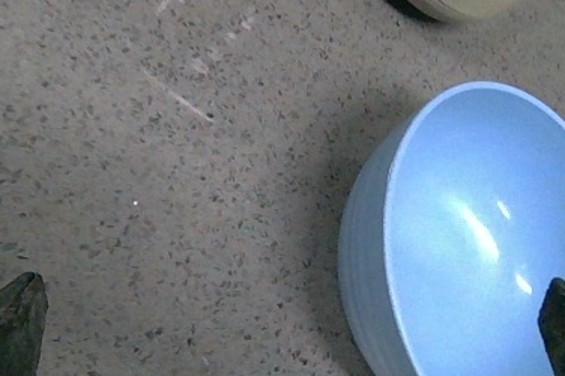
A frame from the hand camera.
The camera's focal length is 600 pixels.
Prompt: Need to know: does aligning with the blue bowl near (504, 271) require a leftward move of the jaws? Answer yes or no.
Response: No.

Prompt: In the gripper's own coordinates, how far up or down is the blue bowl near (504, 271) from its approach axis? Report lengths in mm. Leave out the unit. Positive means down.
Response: 102

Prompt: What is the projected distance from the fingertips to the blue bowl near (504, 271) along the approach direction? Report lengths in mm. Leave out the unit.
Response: 137

